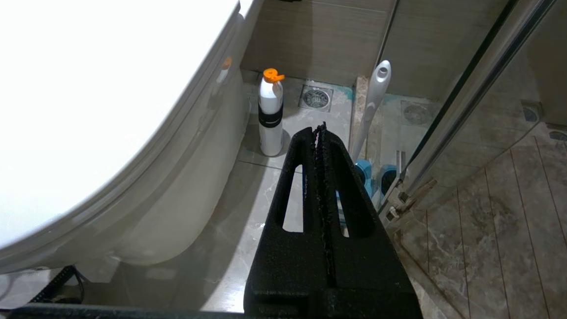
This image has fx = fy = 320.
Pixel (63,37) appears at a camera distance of 46.2 cm.
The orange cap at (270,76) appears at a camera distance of 63.1 cm.
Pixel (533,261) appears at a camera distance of 70.8 cm.
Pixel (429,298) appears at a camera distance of 65.1 cm.
